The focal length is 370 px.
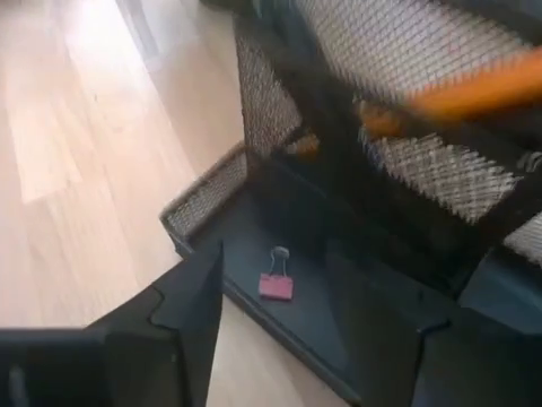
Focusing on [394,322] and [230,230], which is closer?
[394,322]

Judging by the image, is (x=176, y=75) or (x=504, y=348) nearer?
(x=504, y=348)

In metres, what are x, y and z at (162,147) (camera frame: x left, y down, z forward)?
(0.065, -0.033, 0.213)

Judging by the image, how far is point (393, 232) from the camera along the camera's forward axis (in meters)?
0.149

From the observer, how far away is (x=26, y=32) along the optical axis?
26.5 cm

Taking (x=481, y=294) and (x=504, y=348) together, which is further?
(x=481, y=294)

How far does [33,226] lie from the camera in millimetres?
186

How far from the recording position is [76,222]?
0.187m

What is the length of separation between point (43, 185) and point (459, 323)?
0.212 meters

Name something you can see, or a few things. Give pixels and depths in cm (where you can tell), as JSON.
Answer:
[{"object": "organizer", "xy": [357, 193]}, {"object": "small red binder clip", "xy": [276, 282], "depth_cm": 16.9}, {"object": "orange pencil", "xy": [515, 78], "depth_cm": 9.7}]

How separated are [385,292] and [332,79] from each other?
6.5 centimetres

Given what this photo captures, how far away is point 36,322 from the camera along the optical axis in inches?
6.36

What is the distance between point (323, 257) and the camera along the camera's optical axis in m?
0.176

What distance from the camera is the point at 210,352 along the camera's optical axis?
90 millimetres

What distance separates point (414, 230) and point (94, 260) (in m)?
0.148

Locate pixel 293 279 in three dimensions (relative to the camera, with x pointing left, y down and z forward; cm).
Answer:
(-1.0, 3.5, 17.1)

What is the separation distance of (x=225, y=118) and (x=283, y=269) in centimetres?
10.4

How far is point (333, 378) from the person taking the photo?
5.91 inches
